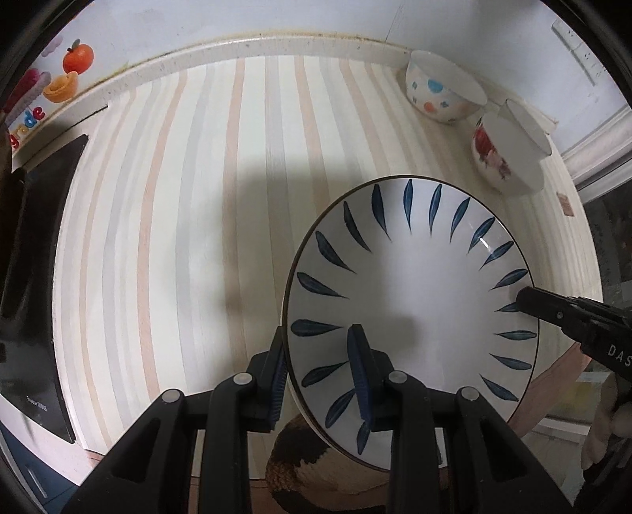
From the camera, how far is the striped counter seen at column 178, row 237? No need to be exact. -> 173 mm
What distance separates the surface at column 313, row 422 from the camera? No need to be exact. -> 91 mm
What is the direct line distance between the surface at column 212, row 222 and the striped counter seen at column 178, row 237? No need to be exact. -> 32 mm
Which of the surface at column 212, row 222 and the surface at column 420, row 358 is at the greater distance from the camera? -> The surface at column 212, row 222
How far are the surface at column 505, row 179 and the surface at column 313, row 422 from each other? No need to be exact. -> 284 mm
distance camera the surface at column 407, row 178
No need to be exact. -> 131 mm
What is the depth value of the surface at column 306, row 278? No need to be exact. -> 110 mm
